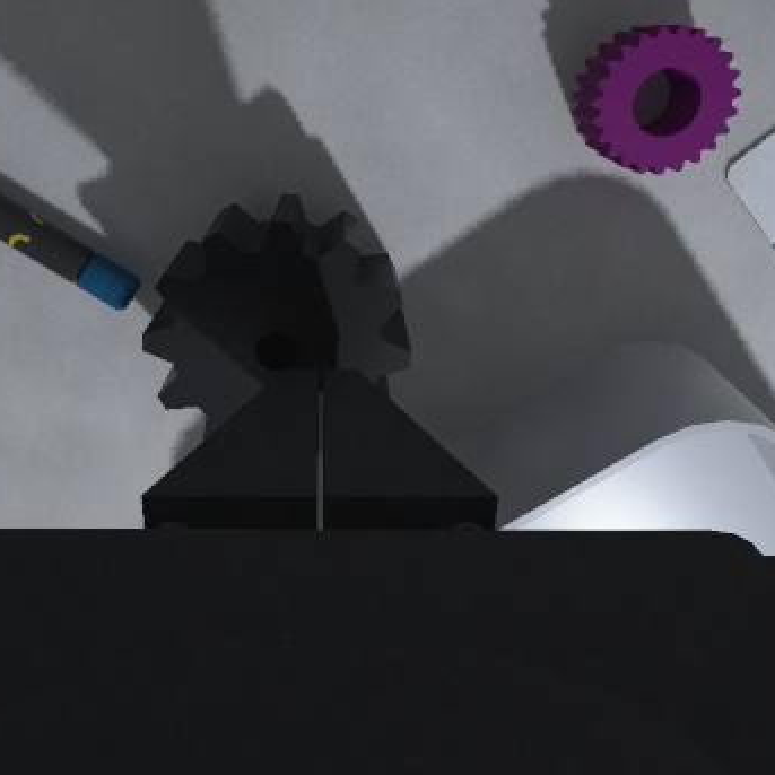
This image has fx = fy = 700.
what's the in-plane offset to the point at (238, 5) from the tool tip's line
Give it in meters. Round it. Positive means right and up.
Answer: (-0.02, 0.07)
Tell me the sideways offset of the gear @ (683, 109) relative to the end effector. Give it in meters. Round it. Count right as positive.
Answer: 0.07
Is the point at (238, 5) beyond where the jaws end up after a 0.051 m advance along their pointing direction?
Answer: no
How far away from the fingertips is the gear @ (274, 299) (meters)? Round it.
Answer: 0.02
How much distance separates the camera from the gear @ (683, 109) (meters)? Round it.
Answer: 0.13
Homework: in the wrist camera image, how far above or below the gripper axis is the gear @ (683, 109) (meters)? Round it. Count up as positive.
Answer: 0.05
